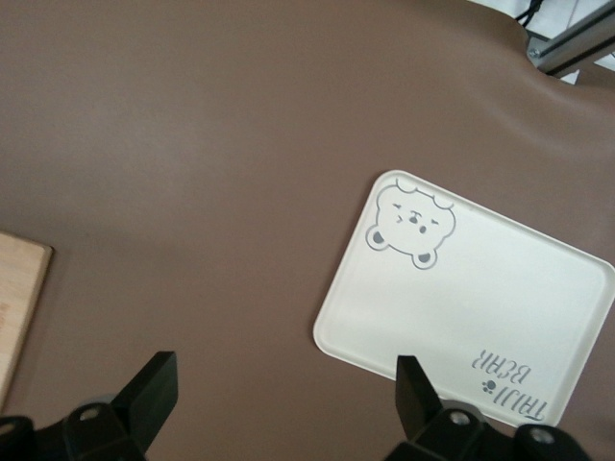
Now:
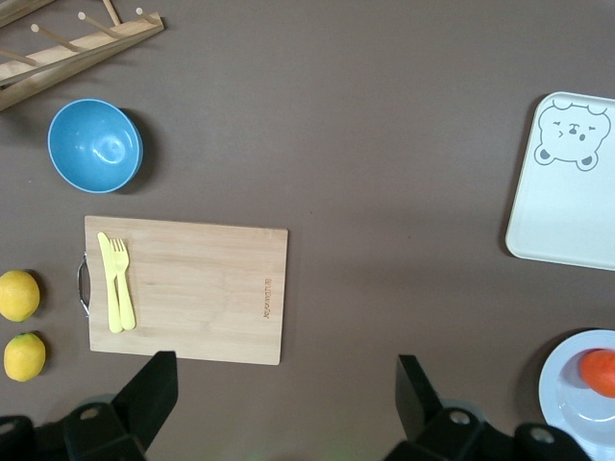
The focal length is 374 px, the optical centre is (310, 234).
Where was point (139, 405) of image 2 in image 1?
on the gripper
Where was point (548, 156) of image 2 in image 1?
[381, 240]
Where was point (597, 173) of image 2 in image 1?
[433, 274]
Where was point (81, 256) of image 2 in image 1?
out of view
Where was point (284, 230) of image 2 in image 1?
[43, 248]
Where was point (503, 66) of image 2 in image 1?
[347, 127]
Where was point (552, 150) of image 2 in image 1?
[387, 235]
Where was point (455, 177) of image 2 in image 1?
[270, 237]
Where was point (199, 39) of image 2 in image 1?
out of view
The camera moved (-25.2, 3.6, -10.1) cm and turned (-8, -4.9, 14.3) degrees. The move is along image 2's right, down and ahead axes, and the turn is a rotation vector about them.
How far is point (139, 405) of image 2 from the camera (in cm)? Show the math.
Match in image 1: it moves with the camera, so can't triangulate
Depth by eye: about 11.7 cm
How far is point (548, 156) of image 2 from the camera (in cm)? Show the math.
Match in image 1: (381, 240)
Lens distortion: small
Corrected for the turn = (381, 240) rotated by (8, 4.9, -14.3) degrees = (408, 165)
Disparity in x = 408 - 548 = -140 px
Pixels from centre = 408 - 310 = 98 px
Depth = (focal length * move right - pixels from centre * move ahead) / disparity = (374 * (-25.2) - 98 * (-10.1)) / (-140) = (-9424.8 - (-989.8)) / (-140) = -8435 / (-140) = 60.2 cm
